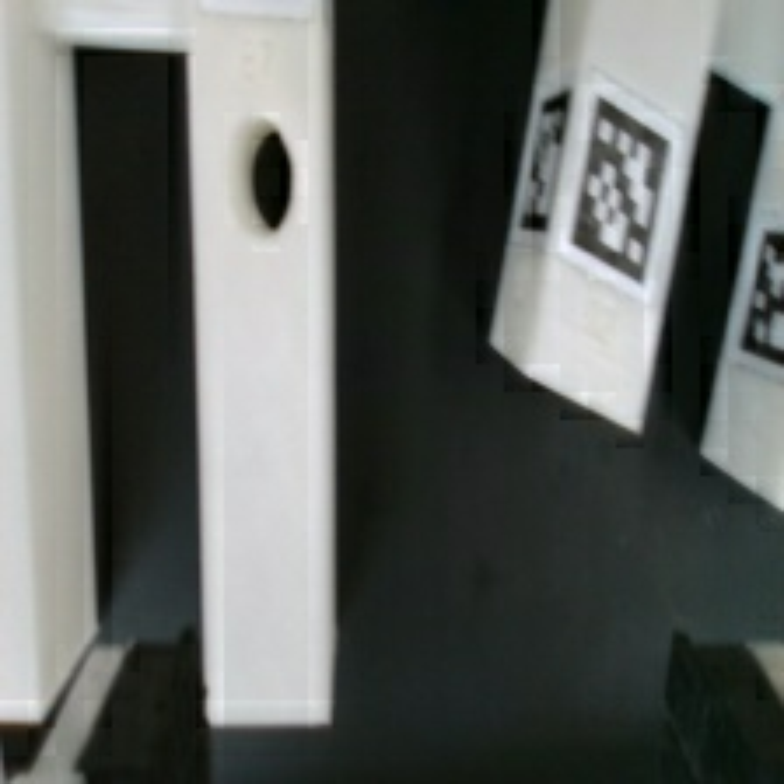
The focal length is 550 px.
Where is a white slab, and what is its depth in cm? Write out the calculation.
Pixel: (582, 327)
Edge pixels: (521, 187), (679, 216)
Span in the image = √((679 − 521)² + (216 − 187)²) = 161 px
True span ≈ 3.9 cm
Depth = focal length × true span / span in the image = 550 × 3.9 / 161 = 13.3 cm
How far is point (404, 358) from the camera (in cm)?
16.3
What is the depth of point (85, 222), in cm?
15.4
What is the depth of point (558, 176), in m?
0.13
